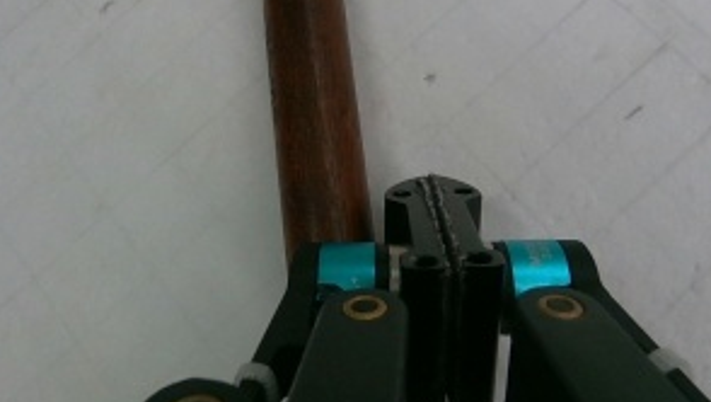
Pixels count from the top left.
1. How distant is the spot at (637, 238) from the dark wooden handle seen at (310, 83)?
Around 6.7cm.
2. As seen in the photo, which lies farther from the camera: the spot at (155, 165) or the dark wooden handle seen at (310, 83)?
The spot at (155, 165).
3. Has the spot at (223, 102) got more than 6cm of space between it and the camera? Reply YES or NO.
YES.
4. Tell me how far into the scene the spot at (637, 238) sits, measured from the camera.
Around 9.7cm.
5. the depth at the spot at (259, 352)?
Around 7.3cm.
